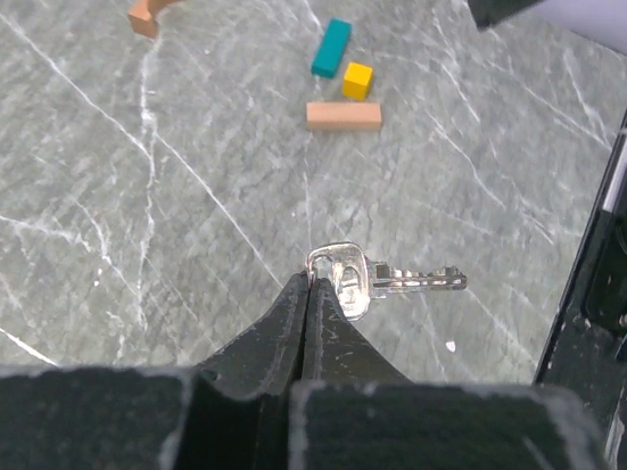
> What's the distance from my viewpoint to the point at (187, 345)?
About 40.6 centimeters.
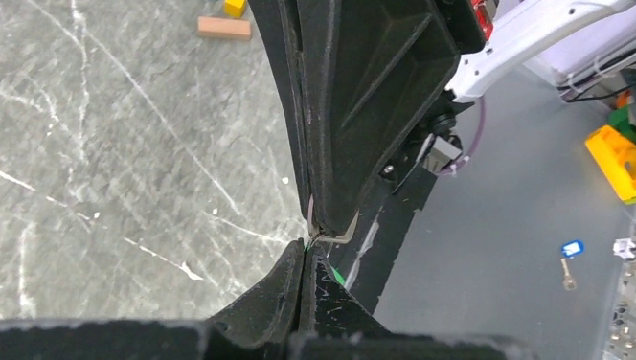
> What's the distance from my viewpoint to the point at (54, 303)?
About 47.3 centimeters.
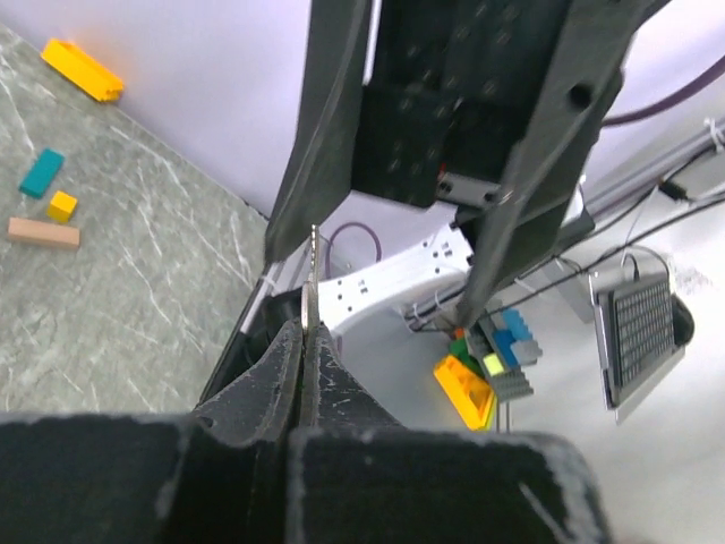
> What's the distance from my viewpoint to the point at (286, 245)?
About 16.5 centimeters.
